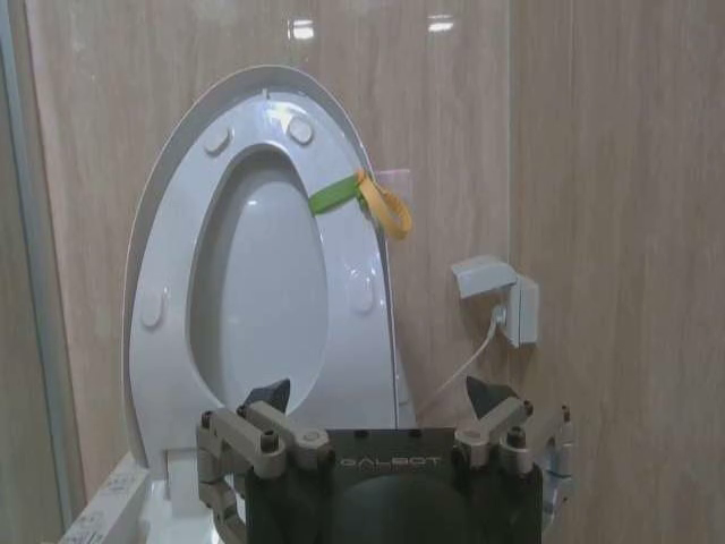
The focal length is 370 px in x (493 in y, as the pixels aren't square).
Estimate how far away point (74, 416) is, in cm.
91.0
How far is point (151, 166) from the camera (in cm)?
85.9
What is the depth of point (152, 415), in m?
0.523
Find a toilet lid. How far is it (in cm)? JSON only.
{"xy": [250, 291], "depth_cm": 58.9}
